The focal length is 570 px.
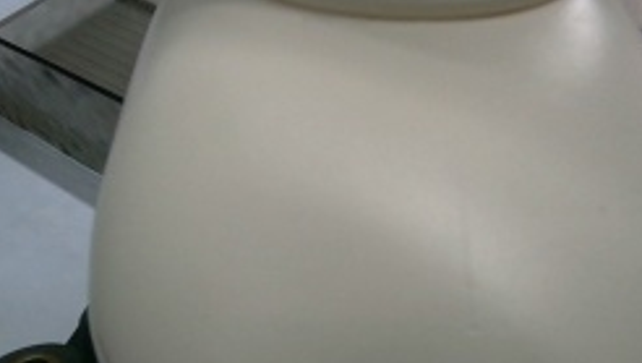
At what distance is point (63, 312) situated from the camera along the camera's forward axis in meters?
0.264

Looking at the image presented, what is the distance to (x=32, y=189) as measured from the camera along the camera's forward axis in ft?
1.031

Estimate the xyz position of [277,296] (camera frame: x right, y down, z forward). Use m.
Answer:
(-0.005, 0.012, 0.059)

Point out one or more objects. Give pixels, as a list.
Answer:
- cream bottle (418, 280)

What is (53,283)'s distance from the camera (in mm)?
275

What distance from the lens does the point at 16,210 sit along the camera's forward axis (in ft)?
0.999

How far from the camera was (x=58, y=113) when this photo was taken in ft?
0.978

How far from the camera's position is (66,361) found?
7.7cm

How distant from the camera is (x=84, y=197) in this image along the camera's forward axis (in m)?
0.312

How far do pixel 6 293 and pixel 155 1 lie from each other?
0.255m

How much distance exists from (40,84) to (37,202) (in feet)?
0.219

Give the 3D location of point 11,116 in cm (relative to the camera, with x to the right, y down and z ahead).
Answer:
(-19.0, -4.0, 34.1)

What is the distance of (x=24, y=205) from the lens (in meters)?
0.306
